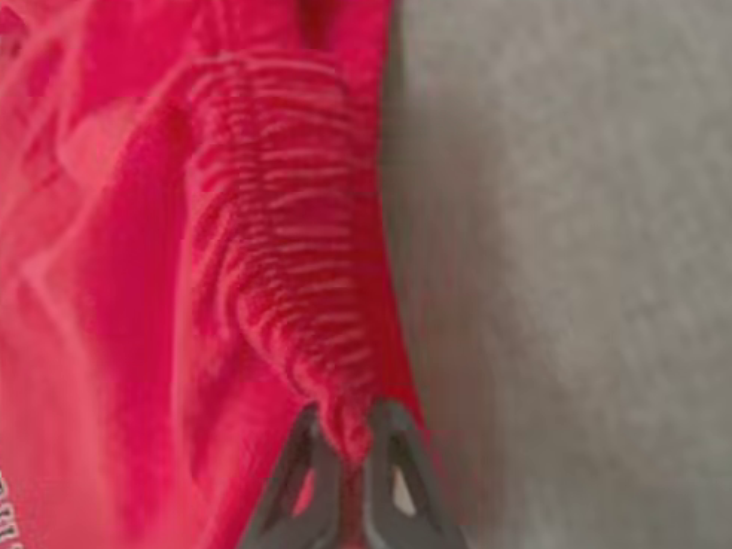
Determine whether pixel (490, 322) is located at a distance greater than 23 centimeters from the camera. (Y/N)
N
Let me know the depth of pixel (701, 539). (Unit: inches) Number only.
4.1
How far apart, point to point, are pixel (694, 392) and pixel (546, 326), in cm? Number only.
3.0
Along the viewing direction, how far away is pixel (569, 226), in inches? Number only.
5.2
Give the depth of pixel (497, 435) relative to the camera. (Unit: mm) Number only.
137
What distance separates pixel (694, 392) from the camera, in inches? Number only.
4.3
